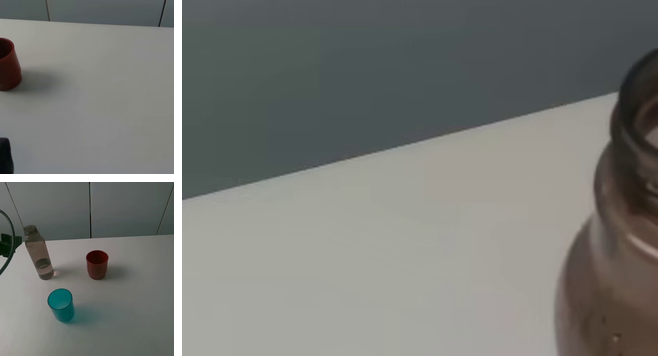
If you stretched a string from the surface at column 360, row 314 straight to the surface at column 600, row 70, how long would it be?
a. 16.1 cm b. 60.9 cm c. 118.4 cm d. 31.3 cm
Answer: d. 31.3 cm
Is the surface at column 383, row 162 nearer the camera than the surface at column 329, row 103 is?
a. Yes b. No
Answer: a. Yes
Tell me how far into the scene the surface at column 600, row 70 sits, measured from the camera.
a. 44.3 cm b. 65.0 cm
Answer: b. 65.0 cm
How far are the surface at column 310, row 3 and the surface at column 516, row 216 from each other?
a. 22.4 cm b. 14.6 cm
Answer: a. 22.4 cm
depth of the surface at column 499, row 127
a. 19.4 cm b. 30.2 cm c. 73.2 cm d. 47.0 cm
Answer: d. 47.0 cm
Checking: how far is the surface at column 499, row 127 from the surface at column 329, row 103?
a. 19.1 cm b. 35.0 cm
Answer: a. 19.1 cm
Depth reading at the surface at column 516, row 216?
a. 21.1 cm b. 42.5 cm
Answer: b. 42.5 cm
